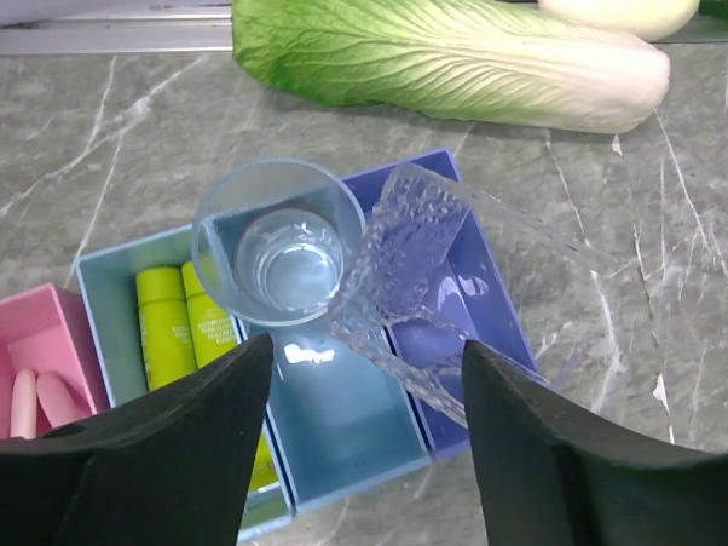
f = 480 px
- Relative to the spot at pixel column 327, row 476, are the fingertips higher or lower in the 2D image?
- Higher
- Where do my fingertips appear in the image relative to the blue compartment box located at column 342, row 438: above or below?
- Above
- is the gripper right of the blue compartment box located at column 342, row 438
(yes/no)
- Yes
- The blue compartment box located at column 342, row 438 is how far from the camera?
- Roughly 31.6 centimetres
